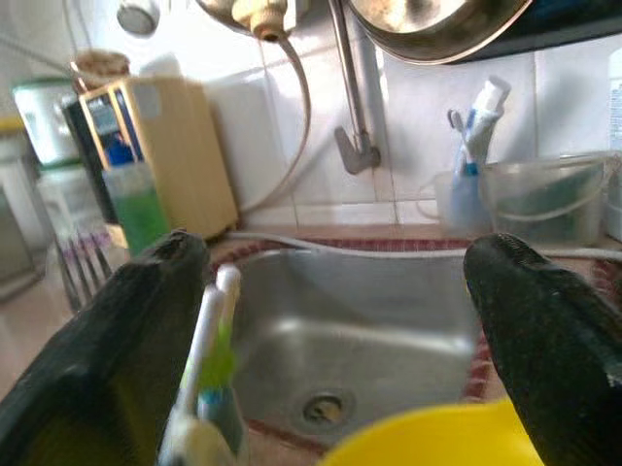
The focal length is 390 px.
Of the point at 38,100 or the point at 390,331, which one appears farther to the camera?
the point at 38,100

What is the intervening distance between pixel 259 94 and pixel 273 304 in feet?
1.18

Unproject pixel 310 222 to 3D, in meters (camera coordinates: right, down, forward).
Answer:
(-0.004, -0.003, 0.703)

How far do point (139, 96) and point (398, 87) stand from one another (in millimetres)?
382

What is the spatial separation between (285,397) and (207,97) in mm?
545

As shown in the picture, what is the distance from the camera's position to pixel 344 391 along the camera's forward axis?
1.682 feet

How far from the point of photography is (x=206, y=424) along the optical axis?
0.13m

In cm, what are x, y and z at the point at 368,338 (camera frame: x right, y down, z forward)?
(8.4, 17.1, 58.3)

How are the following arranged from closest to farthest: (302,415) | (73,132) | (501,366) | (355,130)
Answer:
(501,366), (302,415), (355,130), (73,132)

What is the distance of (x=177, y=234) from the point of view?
0.09 metres

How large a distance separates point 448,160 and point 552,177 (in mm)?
178

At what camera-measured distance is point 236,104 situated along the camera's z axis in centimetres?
70.6

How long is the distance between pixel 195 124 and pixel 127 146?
0.518 feet

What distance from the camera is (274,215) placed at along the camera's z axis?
0.74m

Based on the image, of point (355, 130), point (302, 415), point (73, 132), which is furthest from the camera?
point (73, 132)

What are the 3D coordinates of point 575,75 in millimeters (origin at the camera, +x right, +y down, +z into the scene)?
(299, -169, 441)

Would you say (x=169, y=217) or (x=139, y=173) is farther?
(x=169, y=217)

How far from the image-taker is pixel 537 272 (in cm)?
7.3

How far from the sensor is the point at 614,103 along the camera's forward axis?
387 mm

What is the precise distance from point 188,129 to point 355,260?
0.36 metres

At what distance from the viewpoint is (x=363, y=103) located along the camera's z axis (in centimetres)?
57.6

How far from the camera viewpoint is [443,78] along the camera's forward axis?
51.2 centimetres

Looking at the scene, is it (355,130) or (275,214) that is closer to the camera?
(355,130)
